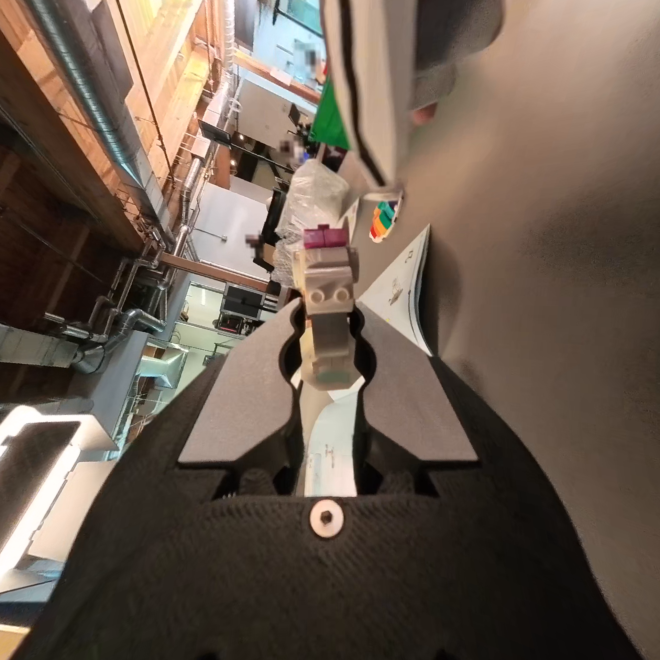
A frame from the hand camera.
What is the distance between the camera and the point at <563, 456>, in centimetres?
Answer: It's about 9.8 cm away.
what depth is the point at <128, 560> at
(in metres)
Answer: Approximately 0.048 m.
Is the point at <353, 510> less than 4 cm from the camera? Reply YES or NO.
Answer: NO
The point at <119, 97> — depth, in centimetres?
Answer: Roughly 260.6 cm from the viewpoint.
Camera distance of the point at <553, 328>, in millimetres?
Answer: Approximately 113 mm.
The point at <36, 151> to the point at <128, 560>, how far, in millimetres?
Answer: Roughly 4005 mm.
